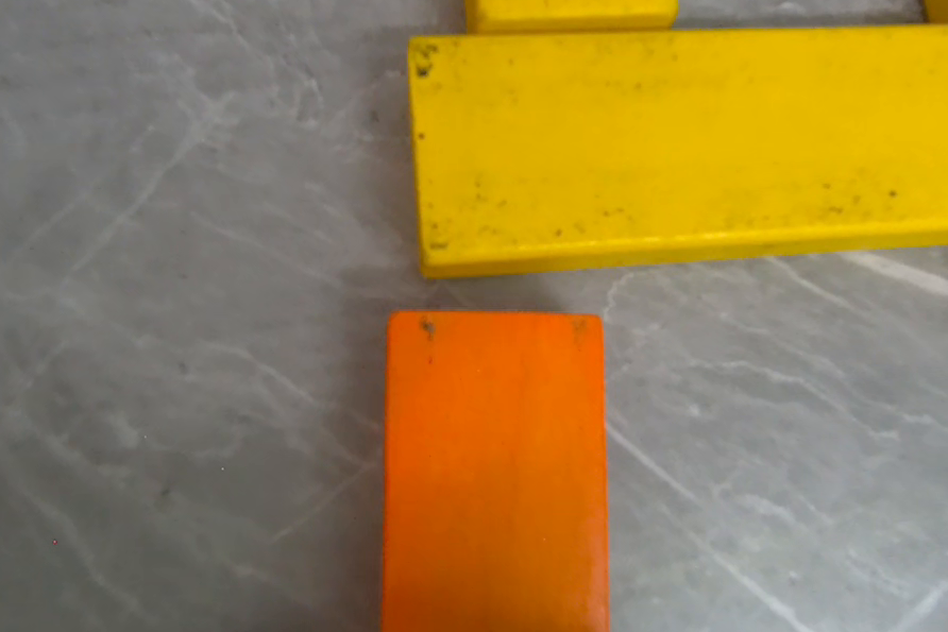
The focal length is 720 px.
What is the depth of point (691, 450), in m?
0.109
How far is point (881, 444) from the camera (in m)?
0.113
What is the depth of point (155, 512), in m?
0.100
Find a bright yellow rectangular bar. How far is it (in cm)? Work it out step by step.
Pixel: (628, 148)
Opposite edges: (715, 30), (728, 256)
Apparent size = √((728 - 715)² + (256 - 30)²) = 226 px
Physical size ≈ 3.1 cm
Distance = focal length · physical size / apparent size = 720 · 3.1 / 226 = 9.9 cm
